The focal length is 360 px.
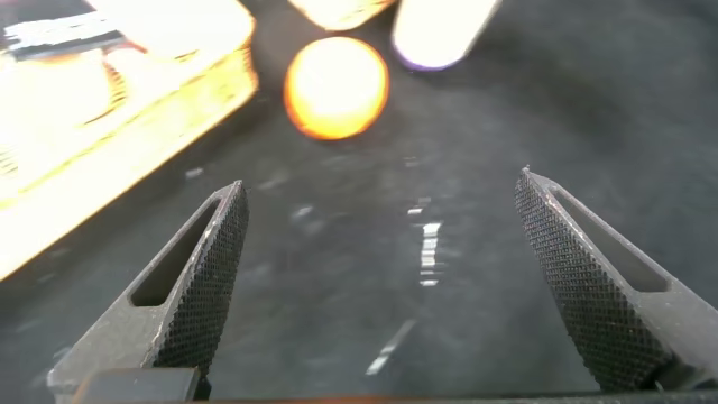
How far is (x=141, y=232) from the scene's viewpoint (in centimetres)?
26.0

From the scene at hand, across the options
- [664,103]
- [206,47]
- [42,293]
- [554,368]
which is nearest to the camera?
[42,293]

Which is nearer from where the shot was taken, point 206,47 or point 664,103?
point 206,47

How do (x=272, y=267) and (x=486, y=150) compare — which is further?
(x=486, y=150)

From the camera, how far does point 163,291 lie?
81 millimetres

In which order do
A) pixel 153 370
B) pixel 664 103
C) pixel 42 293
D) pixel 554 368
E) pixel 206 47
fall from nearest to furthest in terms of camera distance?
1. pixel 153 370
2. pixel 42 293
3. pixel 554 368
4. pixel 206 47
5. pixel 664 103

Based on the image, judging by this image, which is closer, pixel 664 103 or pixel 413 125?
pixel 413 125

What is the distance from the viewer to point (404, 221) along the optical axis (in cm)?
29.3

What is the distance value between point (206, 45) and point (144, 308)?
300 mm

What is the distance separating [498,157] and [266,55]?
0.234m

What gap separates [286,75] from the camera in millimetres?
330

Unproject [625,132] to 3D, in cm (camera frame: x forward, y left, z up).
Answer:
(36.5, -27.8, 6.9)

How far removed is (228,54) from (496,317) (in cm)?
27.6

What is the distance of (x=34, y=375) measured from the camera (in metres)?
0.217

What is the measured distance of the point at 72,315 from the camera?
233mm

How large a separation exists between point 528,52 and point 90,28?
40.2cm

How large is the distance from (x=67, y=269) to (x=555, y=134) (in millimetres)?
421

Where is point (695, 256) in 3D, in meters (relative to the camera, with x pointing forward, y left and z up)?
(0.323, -0.308, -0.050)

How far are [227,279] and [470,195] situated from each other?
0.825 ft

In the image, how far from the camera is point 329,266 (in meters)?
0.270

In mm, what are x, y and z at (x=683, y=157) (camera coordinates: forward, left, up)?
(364, -337, 44)

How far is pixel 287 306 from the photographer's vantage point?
10.03 inches

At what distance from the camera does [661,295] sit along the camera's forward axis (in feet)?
0.242
